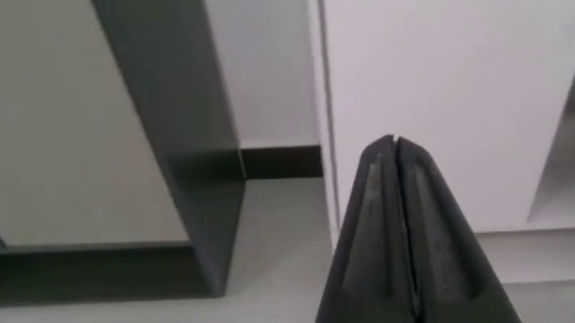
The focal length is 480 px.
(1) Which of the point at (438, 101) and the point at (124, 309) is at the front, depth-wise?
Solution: the point at (438, 101)
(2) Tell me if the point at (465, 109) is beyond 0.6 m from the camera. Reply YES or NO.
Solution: NO
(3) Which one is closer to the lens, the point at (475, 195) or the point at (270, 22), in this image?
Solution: the point at (475, 195)
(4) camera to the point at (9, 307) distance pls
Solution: 0.813 m
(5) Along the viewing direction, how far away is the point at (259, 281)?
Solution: 0.782 m
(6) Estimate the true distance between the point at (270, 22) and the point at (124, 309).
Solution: 0.504 m
